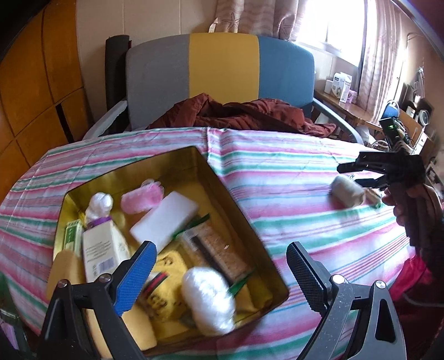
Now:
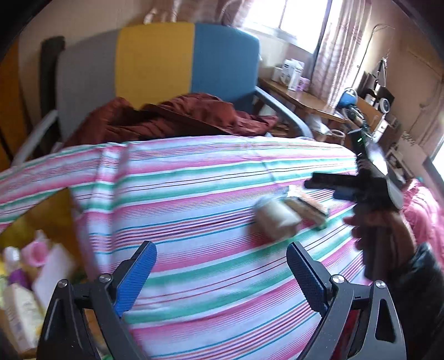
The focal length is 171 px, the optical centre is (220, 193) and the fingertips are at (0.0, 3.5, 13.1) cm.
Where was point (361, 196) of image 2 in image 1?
[400, 174]
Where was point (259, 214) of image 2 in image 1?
[337, 189]
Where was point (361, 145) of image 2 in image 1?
[394, 130]
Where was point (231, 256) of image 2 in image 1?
[323, 212]
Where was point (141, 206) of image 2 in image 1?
[253, 172]
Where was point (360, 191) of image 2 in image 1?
[399, 167]
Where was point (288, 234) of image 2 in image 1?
[357, 204]
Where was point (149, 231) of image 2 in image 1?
[263, 189]
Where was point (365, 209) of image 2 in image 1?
[405, 185]
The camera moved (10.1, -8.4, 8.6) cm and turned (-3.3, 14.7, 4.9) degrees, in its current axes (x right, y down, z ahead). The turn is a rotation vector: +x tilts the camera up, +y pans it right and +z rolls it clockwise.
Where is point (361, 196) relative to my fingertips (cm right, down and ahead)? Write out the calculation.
Match in image 1: (400, 174)
Lens distortion: too large to triangulate
Estimated depth ~ 16.1 cm
Right of the camera ~ 17.8 cm
Down from the camera ~ 0.3 cm
From the fingertips = (right, down, depth) - fingertips = (17.8, 0.3, 16.1) - (0.0, 3.5, 13.1) = (17.8, -3.2, 3.0) cm
If I closed now, would that point be between the fingertips? no
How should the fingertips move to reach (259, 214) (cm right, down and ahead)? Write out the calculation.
Match in image 1: (337, 189)
Lens distortion: too large to triangulate
Estimated depth ~ 26.7 cm
Right of the camera = (x - centre x) * depth / focal length = (259 - 220) * 26.7 / 171 = 6.1 cm
Down from the camera = (y - centre y) * depth / focal length = (214 - 193) * 26.7 / 171 = 3.3 cm
From the fingertips = (right, down, depth) - fingertips = (6.1, 3.3, 26.7) - (0.0, 3.5, 13.1) = (6.1, -0.2, 13.6) cm
If I closed now, would that point be between the fingertips? no
